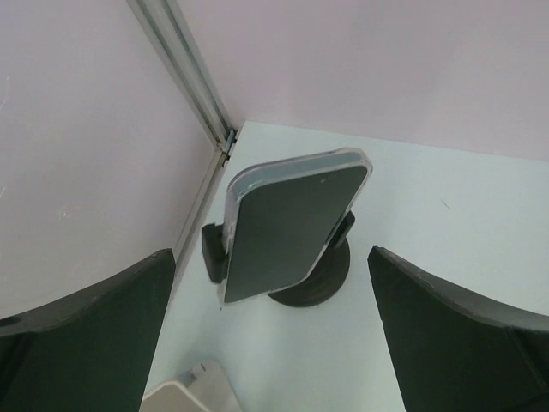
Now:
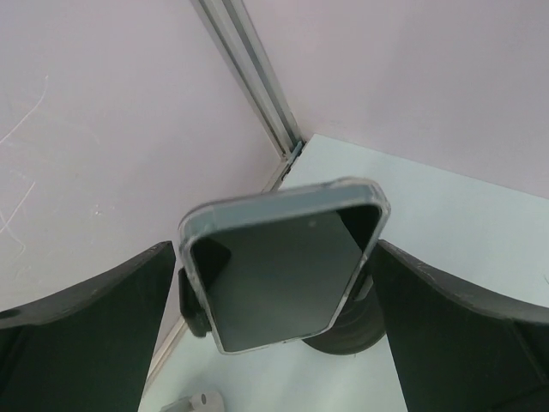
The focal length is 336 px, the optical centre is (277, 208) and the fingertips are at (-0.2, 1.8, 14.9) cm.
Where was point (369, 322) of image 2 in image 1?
[331, 275]
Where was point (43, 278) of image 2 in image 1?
[21, 288]
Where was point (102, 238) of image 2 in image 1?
[73, 240]
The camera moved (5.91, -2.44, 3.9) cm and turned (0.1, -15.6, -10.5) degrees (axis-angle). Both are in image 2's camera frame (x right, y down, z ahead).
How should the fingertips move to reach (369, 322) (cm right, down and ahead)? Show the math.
Same point in image 1: (331, 275)
Lens distortion: small
Corrected for the turn = (331, 275) rotated by (-0.1, 15.6, 10.5) degrees = (416, 299)
Shift in x = 416 - 369 = 47 px
Pixels from centre = 416 - 277 = 139 px
Depth = (focal length × move right - pixels from centre × move ahead) / shift = (336 × 5.91 - 139 × 3.9) / 47 = (1985.76 - 542.1) / 47 = 1443.66 / 47 = 30.7 cm
Right of the camera = (x - centre x) × depth / focal length = (369 - 277) × 30.7 / 336 = 8.4 cm
Down from the camera = (y - centre y) × depth / focal length = (322 - 208) × 30.7 / 336 = 10.4 cm
From the fingertips = (right, down, depth) - fingertips = (8.4, 10.4, 30.7) - (-0.2, 1.8, 14.9) = (8.6, 8.6, 15.8) cm
Between the fingers? no
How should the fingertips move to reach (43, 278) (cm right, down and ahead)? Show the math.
Same point in image 1: (21, 288)
Lens distortion: small
Corrected for the turn = (21, 288) rotated by (-0.1, 15.6, 10.5) degrees = (135, 243)
Shift in x = 135 - 43 = 92 px
Pixels from centre = 135 - 277 = -142 px
Depth = (focal length × move right - pixels from centre × move ahead) / shift = (336 × 5.91 - (-142) × 3.9) / 92 = (1985.76 - (-553.8)) / 92 = 2539.56 / 92 = 27.6 cm
Right of the camera ≈ -19.5 cm
Down from the camera ≈ 5.8 cm
From the fingertips = (right, down, depth) - fingertips = (-19.5, 5.8, 27.6) - (-0.2, 1.8, 14.9) = (-19.3, 4.0, 12.7) cm
Between the fingers? no
